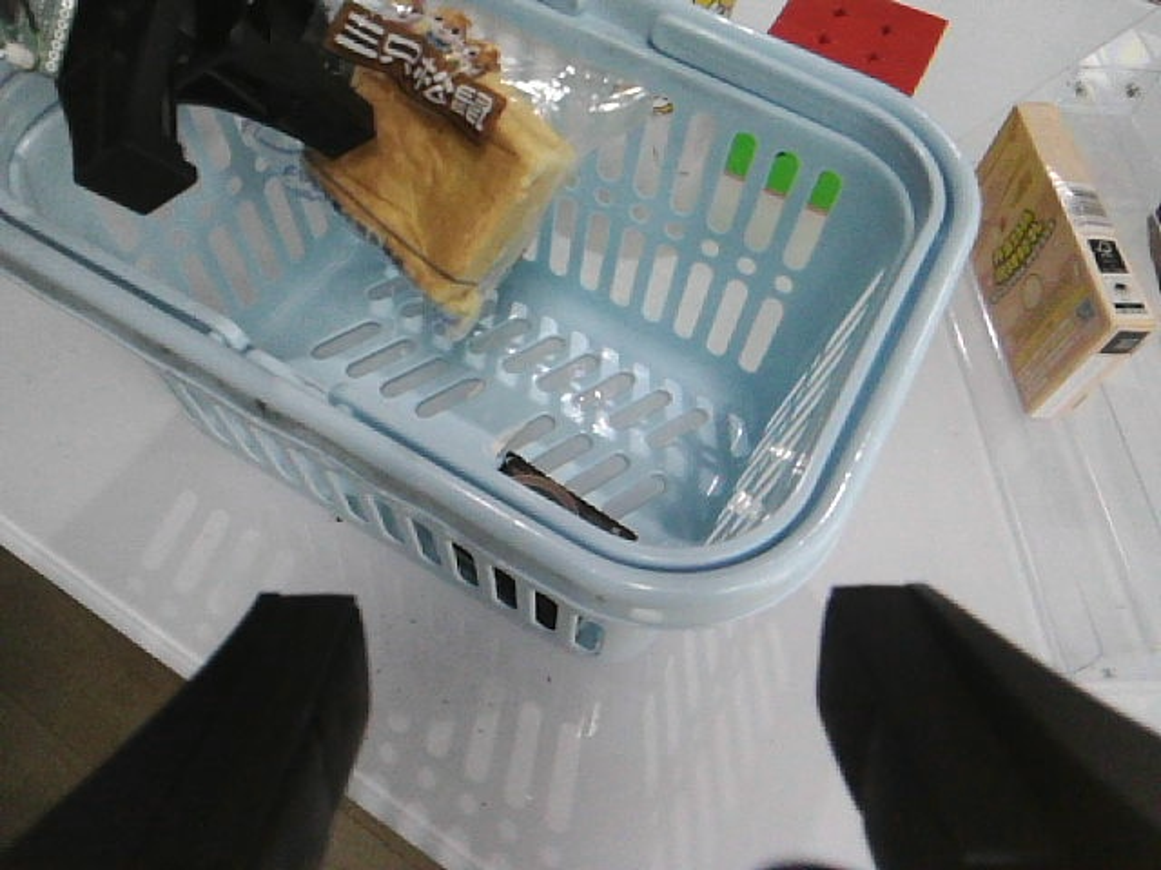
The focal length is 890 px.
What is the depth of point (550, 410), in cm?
46.2
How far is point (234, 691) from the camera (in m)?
0.086
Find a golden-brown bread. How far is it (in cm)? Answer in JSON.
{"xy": [454, 203], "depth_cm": 31.3}
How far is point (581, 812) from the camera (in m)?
0.373
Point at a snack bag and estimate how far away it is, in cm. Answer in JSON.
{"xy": [481, 125], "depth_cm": 29.5}
